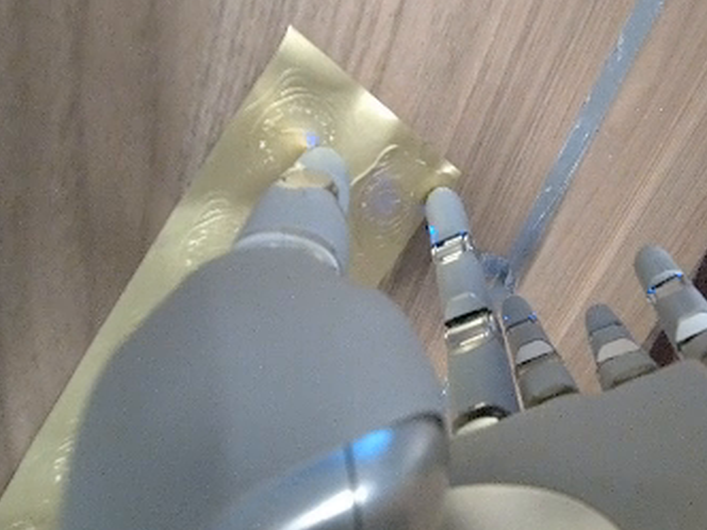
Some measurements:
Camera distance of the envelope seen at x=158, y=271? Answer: Close to 0.149 m.
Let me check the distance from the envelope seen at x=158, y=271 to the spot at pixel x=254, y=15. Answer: Estimated: 0.068 m.
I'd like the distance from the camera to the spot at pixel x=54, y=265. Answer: 0.138 m.
